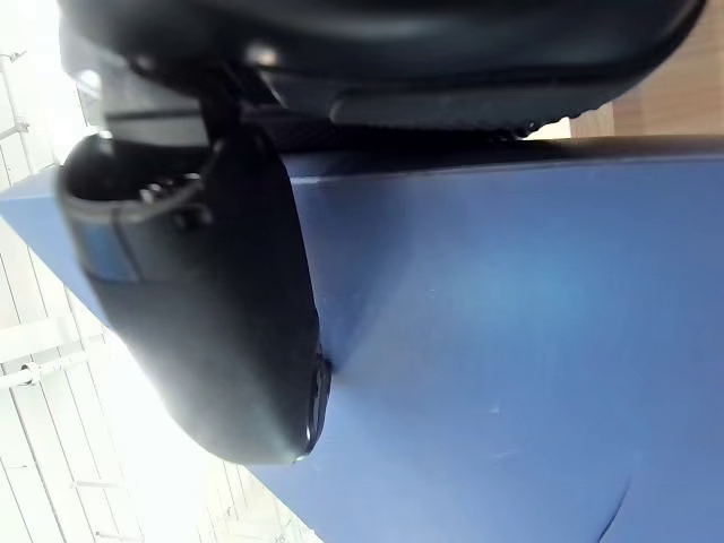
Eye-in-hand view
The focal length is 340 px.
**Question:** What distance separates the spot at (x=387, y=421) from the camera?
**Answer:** approximately 10.5 cm

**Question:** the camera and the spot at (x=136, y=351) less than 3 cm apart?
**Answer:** nope

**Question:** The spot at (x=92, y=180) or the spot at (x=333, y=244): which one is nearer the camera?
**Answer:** the spot at (x=92, y=180)

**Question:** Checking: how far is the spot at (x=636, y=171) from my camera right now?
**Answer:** approximately 5.7 cm

